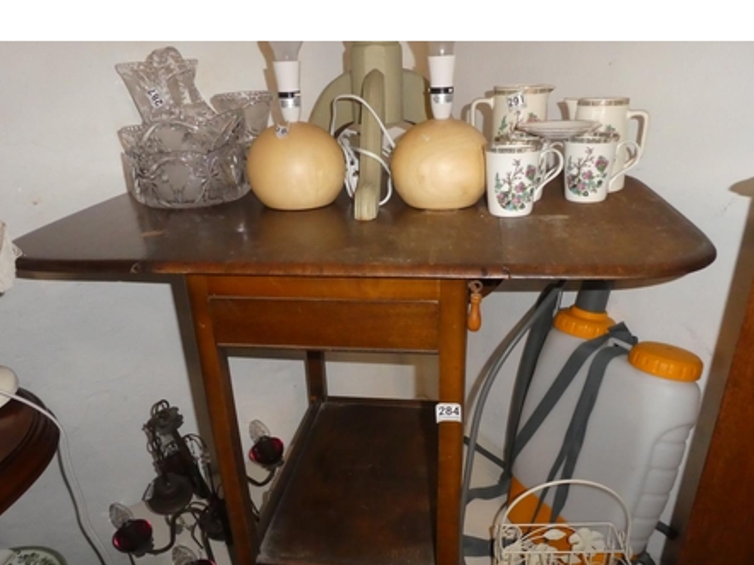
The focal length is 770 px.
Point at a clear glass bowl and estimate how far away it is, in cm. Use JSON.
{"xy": [186, 163], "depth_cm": 110.1}
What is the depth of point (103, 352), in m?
1.385
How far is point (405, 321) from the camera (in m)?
0.941
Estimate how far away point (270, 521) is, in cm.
122.5
